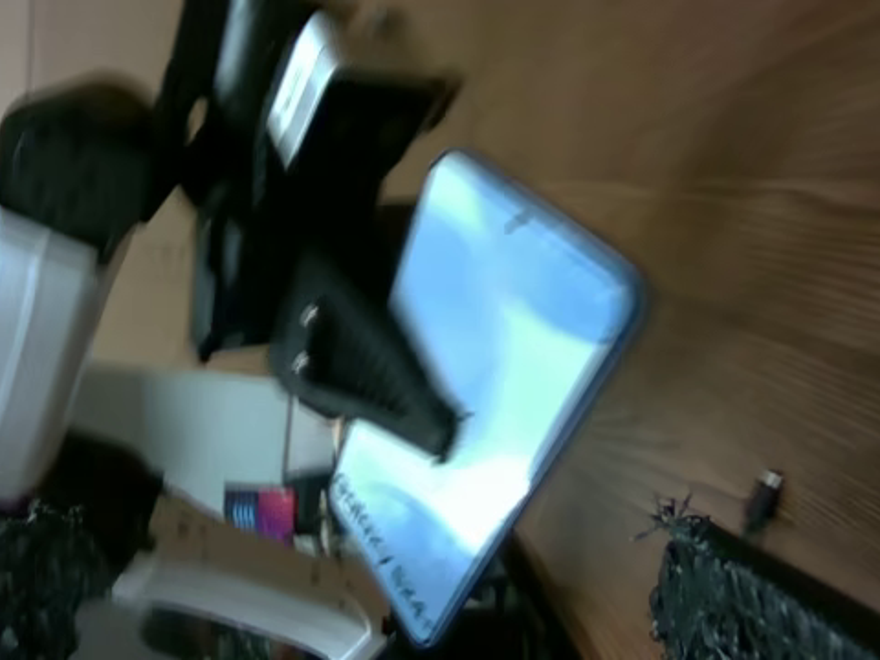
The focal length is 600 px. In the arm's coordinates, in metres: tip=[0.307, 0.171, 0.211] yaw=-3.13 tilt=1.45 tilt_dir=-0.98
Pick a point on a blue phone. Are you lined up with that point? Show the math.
Blue phone: at (516, 294)
Going straight down, the gripper lands: right of the picture
Error right in the picture ≈ -0.017 m
Error up in the picture ≈ 0.066 m
Picture right, in the arm's axes = (cos(yaw), sin(yaw)) = (cos(-3.13), sin(-3.13)) = (-1.000, -0.012)
Picture up, in the arm's axes = (-sin(yaw), cos(yaw)) = (0.012, -1.000)
Move = error right × picture right + error up × picture up = -0.017 × (-1.000, -0.012) + 0.066 × (0.012, -1.000) = (0.018, -0.066) m
New position = tip + move = (0.307, 0.171) + (0.018, -0.066) = (0.325, 0.105) m
Distance to move = √(0.018² + (-0.066)²) = 0.068 m
Lined up (within 0.02 m)? 0.068 ≥ 0.02, so no
